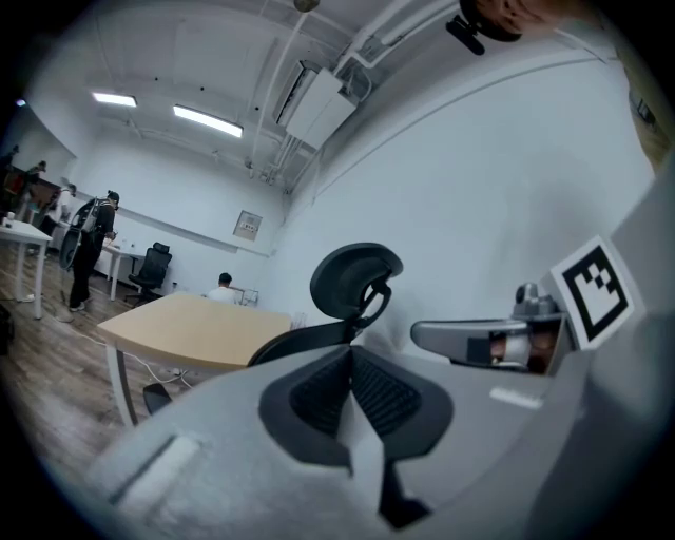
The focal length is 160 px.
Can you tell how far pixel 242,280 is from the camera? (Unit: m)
~3.16 m
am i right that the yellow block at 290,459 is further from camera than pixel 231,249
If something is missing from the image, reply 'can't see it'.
can't see it
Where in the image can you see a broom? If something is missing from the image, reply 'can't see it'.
can't see it
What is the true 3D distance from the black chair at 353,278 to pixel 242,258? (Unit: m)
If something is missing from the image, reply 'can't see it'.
~3.62 m
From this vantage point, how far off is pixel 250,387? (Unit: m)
~0.05 m
